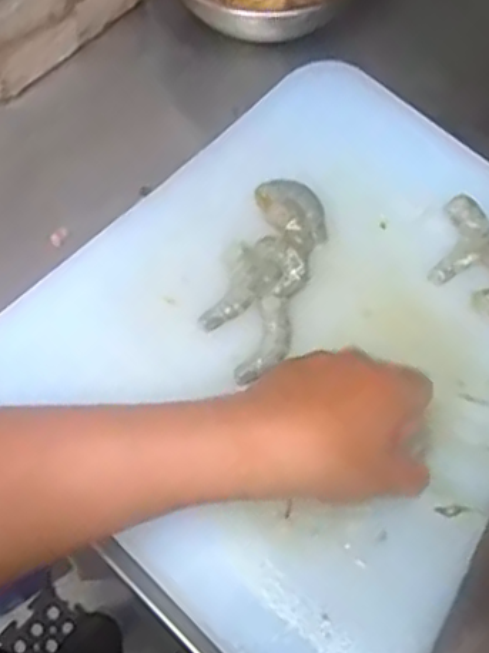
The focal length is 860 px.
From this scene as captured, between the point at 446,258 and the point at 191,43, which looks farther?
the point at 191,43

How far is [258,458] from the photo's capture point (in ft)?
1.28

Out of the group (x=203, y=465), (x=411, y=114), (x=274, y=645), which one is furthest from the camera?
(x=411, y=114)

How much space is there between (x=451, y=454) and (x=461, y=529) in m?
0.04

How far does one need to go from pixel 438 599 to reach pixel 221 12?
418mm

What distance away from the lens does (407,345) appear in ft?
1.77

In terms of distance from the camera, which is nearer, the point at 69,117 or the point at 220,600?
the point at 220,600

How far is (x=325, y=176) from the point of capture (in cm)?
57.0

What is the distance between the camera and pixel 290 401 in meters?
0.41

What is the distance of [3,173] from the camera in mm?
669

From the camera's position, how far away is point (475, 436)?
501mm

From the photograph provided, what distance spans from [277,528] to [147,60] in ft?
1.26

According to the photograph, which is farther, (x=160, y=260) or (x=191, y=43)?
(x=191, y=43)

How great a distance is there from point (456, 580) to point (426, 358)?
0.13 m

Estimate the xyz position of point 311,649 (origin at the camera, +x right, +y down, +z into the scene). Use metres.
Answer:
(0.036, 0.172, 0.454)

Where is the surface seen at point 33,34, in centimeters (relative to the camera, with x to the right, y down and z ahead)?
(-15.1, -20.9, 61.2)

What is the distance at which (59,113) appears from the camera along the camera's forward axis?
665 mm

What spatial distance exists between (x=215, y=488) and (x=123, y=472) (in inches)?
1.69

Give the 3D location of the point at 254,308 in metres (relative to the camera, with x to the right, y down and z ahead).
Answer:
(0.006, -0.011, 0.537)

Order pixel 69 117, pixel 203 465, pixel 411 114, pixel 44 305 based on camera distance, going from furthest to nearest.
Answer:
pixel 69 117 → pixel 411 114 → pixel 44 305 → pixel 203 465

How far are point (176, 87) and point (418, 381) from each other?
1.069ft

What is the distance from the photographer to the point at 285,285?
538mm

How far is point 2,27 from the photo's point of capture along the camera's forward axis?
1.921ft
